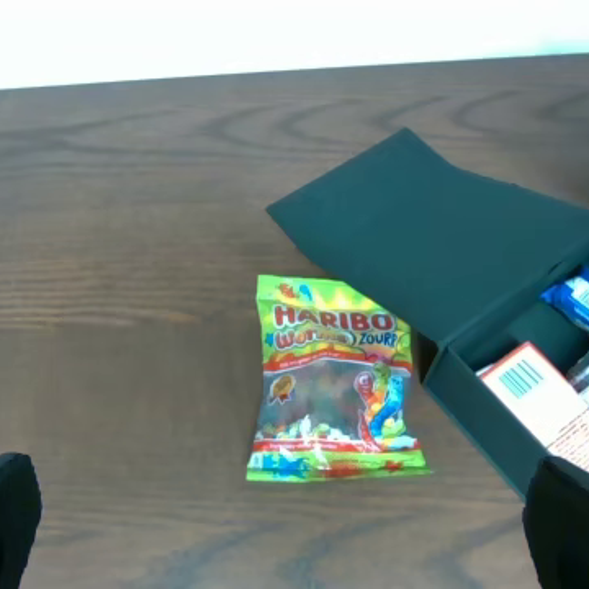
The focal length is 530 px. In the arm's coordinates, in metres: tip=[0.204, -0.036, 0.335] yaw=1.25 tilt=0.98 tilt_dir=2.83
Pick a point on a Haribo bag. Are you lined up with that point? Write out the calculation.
Haribo bag: pixel (336, 342)
Where the gripper would land if lowered straight down: (285, 574)
Offset right in the image ≈ 0.044 m
Offset up in the image ≈ 0.172 m
Image right, in the arm's axes = (cos(yaw), sin(yaw)) = (cos(1.25), sin(1.25)) = (0.315, 0.949)
Image up, in the arm's axes = (-sin(yaw), cos(yaw)) = (-0.949, 0.315)
Move = offset right · image right + offset up · image up = 0.044 · (0.315, 0.949) + 0.172 · (-0.949, 0.315) = (-0.149, 0.096) m
Target = tip + move = (0.204, -0.036) + (-0.149, 0.096) = (0.055, 0.060) m
Distance to move = √((-0.149)² + 0.096²) = 0.177 m
Lined up (within 0.02 m)? 0.177 ≥ 0.02, so no
